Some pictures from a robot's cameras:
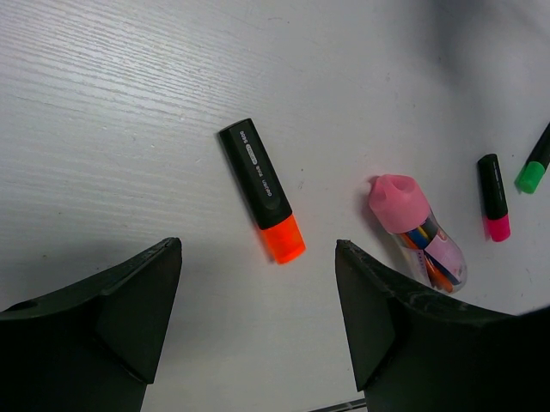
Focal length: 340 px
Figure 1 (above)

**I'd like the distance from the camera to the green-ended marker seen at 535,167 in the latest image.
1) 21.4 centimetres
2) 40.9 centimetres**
2

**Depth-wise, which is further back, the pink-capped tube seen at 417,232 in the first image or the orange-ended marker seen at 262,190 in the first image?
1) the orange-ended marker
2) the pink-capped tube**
2

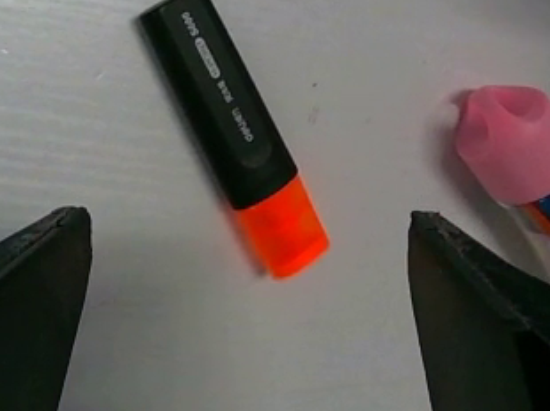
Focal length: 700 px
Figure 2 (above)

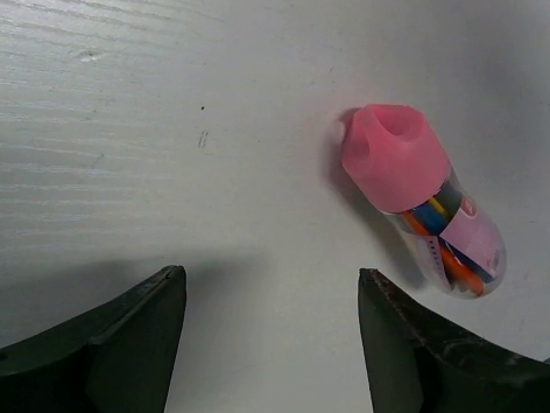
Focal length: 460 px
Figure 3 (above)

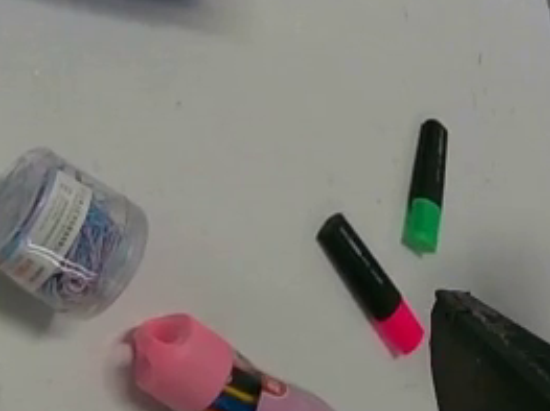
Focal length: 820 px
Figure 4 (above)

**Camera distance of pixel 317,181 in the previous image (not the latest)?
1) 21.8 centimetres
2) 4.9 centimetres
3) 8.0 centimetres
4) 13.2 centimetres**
1

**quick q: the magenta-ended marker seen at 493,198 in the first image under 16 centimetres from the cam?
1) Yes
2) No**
2

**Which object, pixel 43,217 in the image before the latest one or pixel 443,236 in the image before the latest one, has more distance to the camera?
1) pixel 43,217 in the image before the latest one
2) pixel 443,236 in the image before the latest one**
2

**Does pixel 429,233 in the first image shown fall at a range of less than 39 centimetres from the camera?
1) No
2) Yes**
2

